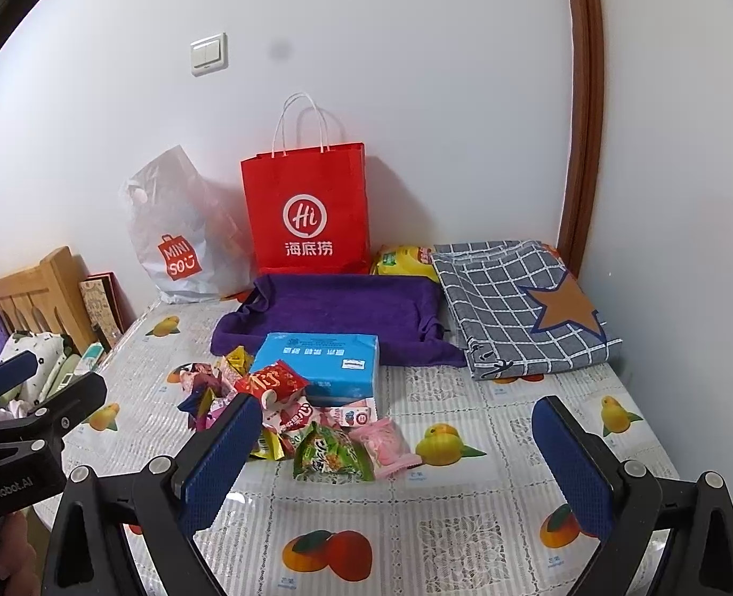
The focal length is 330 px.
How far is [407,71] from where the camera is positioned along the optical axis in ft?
1.739

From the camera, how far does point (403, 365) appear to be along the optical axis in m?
0.452

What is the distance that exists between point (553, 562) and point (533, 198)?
68.9cm

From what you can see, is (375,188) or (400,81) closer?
(400,81)

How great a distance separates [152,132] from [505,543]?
37.95 inches

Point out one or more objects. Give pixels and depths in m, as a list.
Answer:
- blue tissue pack (319,365): 0.381 m
- green packet (332,455): 0.290 m

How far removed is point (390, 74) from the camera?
0.537 m

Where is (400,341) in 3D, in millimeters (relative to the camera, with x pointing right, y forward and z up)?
(50, 490, -65)

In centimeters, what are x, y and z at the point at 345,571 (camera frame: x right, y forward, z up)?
(-2.6, 21.6, -24.0)

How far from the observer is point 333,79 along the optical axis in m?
0.546

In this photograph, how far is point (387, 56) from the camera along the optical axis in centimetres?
51.6

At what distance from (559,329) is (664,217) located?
274 millimetres

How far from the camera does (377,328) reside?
1.731ft

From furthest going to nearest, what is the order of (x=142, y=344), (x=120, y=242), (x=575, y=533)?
(x=120, y=242) → (x=142, y=344) → (x=575, y=533)

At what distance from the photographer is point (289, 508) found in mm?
274

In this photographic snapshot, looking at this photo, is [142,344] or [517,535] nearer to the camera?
[517,535]

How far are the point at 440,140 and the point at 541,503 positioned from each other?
25.11 inches

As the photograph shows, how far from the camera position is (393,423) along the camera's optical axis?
36.9cm
